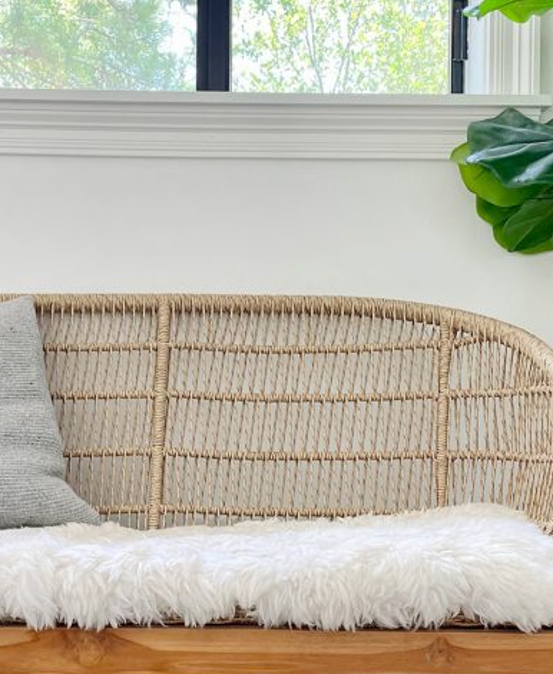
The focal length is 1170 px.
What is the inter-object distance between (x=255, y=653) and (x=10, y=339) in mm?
708

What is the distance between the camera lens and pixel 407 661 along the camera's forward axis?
1202 millimetres

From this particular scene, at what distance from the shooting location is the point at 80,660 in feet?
3.89

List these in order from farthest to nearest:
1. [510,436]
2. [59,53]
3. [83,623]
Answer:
1. [59,53]
2. [510,436]
3. [83,623]

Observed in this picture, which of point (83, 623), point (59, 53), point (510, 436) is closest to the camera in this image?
point (83, 623)

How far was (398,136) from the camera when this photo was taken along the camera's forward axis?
2003mm

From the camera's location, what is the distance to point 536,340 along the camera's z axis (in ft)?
5.68

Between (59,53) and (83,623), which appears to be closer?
(83,623)

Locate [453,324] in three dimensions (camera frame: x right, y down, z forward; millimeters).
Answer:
(270, -16, 1832)

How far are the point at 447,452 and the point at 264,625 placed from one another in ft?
2.16

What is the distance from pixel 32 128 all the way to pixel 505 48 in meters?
0.80

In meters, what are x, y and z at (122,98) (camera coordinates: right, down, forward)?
(-0.25, -0.39, 1.95)

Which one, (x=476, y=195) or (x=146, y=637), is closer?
(x=146, y=637)

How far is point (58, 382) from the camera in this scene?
1.81 m

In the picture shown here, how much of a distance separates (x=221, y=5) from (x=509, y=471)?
989 mm

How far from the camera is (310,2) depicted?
220cm

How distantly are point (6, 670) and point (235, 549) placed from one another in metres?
0.29

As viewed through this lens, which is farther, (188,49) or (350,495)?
(188,49)

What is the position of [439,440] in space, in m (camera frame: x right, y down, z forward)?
(0.25, 0.16, 1.80)

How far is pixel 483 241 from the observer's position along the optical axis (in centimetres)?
201

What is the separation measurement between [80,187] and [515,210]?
0.71 metres

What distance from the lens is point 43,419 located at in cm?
165

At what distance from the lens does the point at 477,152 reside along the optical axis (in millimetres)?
1813
